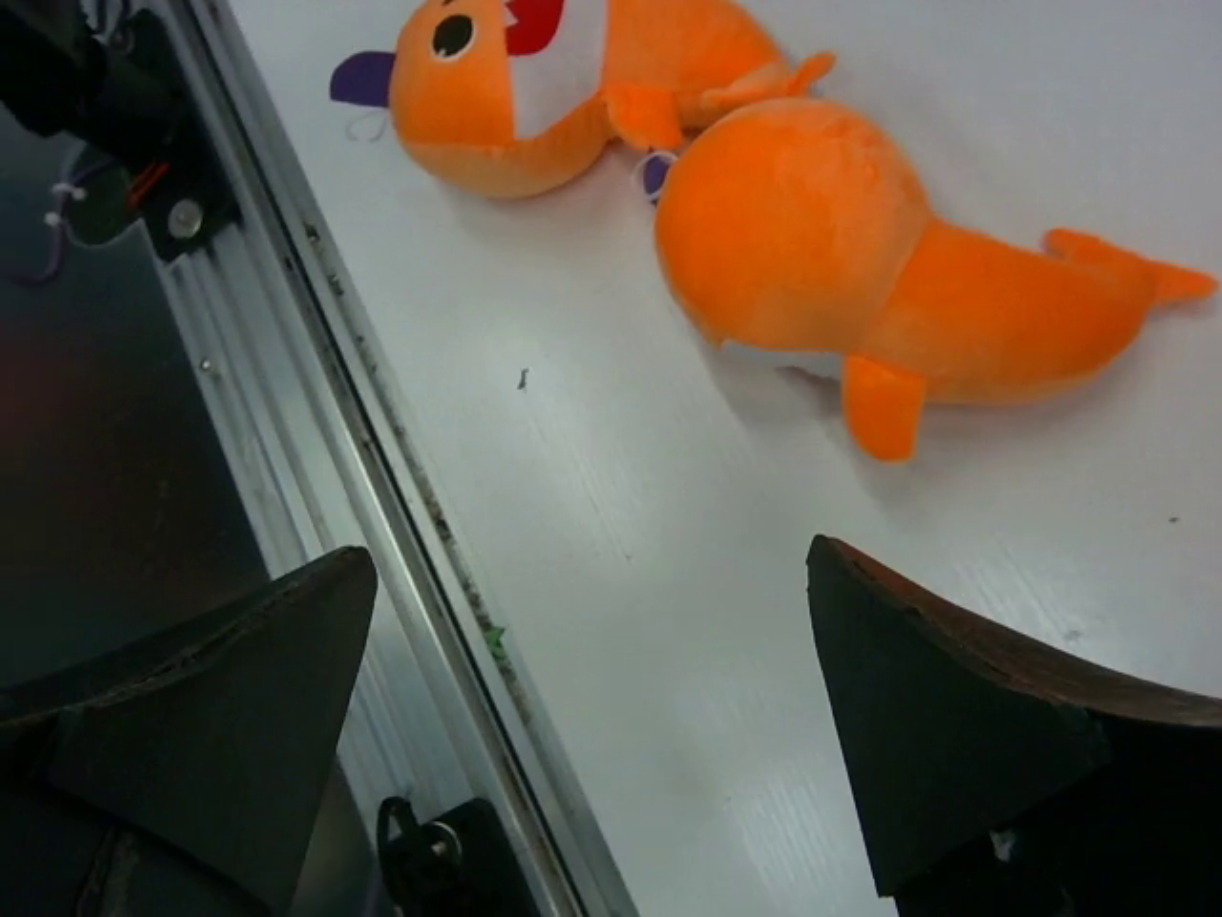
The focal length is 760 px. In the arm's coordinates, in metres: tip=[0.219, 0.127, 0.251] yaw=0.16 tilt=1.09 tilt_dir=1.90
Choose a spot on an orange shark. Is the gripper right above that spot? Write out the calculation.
Orange shark: pixel (804, 243)
Where the gripper would land: (754, 586)
Gap right in the picture ~ 0.038 m
Gap up in the picture ~ 0.123 m
Picture right, in the arm's axes = (cos(yaw), sin(yaw)) = (cos(0.16), sin(0.16)) = (0.987, 0.159)
Picture up, in the arm's axes = (-sin(yaw), cos(yaw)) = (-0.159, 0.987)
Move = gap right * picture right + gap up * picture up = 0.038 * (0.987, 0.159) + 0.123 * (-0.159, 0.987) = (0.018, 0.127) m
Target = tip + move = (0.219, 0.127) + (0.018, 0.127) = (0.237, 0.254) m
Length of the move = sqrt(0.018**2 + 0.127**2) = 0.128 m
Lined up (within 0.02 m)? 0.128 >= 0.02, so no
